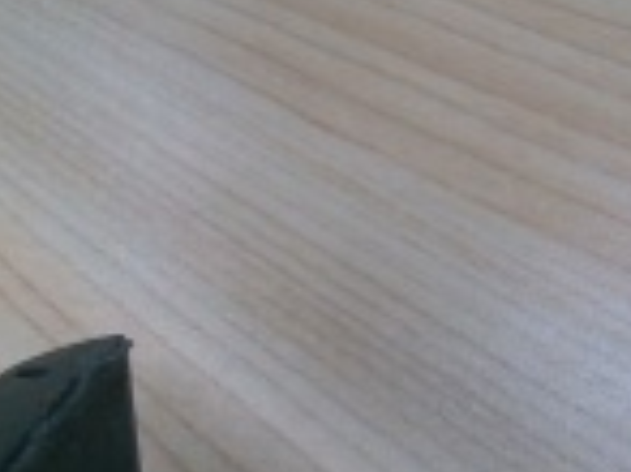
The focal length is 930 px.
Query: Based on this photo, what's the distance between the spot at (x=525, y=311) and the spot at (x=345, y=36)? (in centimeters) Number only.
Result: 5.2
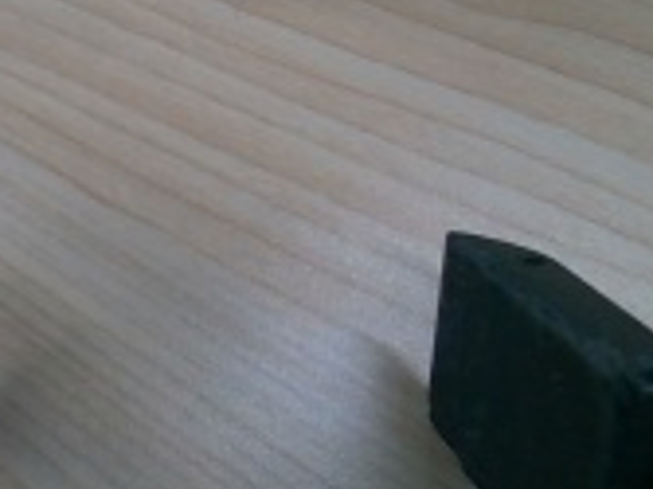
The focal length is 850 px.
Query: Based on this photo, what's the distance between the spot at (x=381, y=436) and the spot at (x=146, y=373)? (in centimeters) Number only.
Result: 3.0
